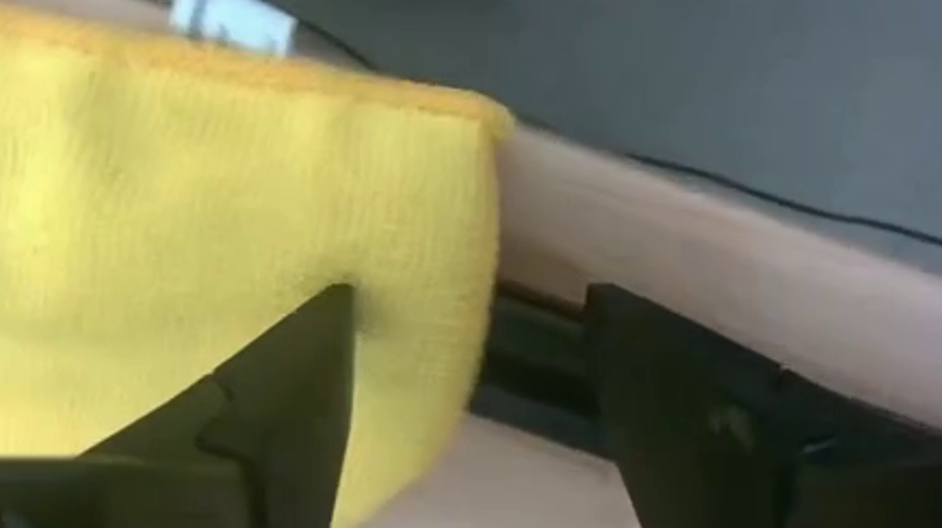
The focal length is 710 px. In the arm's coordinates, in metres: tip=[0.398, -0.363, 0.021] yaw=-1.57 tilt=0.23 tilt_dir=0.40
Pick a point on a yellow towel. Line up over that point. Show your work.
Yellow towel: pixel (33, 228)
Spot straight below the gripper: (470, 293)
Offset right in the picture ≈ -0.072 m
Offset up in the picture ≈ 0.010 m
Picture right, in the arm's axes = (cos(yaw), sin(yaw)) = (cos(-1.57), sin(-1.57)) = (0.001, -1.000)
Picture up, in the arm's axes = (-sin(yaw), cos(yaw)) = (1.000, 0.001)
Move = offset right × picture right + offset up × picture up = -0.072 × (0.001, -1.000) + 0.010 × (1.000, 0.001) = (0.010, 0.072) m
New position = tip + move = (0.398, -0.363) + (0.010, 0.072) = (0.408, -0.291) m
Distance to move = √(0.010² + 0.072²) = 0.073 m
Lined up before moving (within 0.02 m)? 0.073 ≥ 0.02, so no
